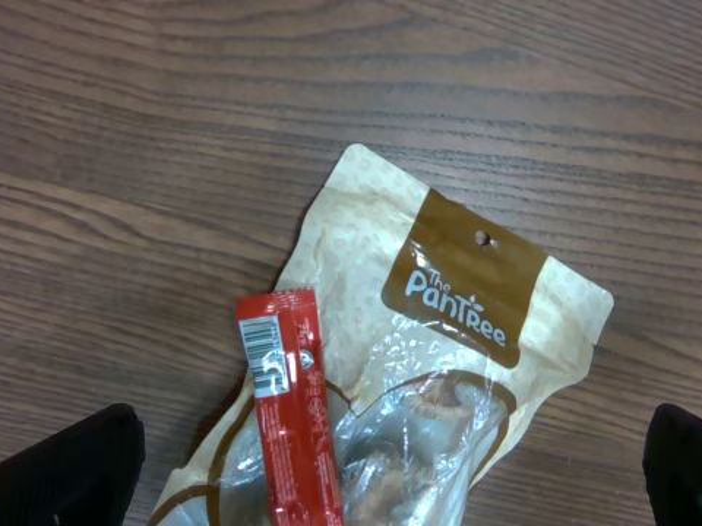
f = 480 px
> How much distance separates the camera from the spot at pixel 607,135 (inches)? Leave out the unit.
9.2
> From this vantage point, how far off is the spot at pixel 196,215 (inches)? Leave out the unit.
8.7
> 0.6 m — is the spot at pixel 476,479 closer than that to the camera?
yes
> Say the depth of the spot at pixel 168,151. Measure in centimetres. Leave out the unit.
21.9
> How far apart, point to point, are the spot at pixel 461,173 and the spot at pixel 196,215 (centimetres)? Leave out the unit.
12.6
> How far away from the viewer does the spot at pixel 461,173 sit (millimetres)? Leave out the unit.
228
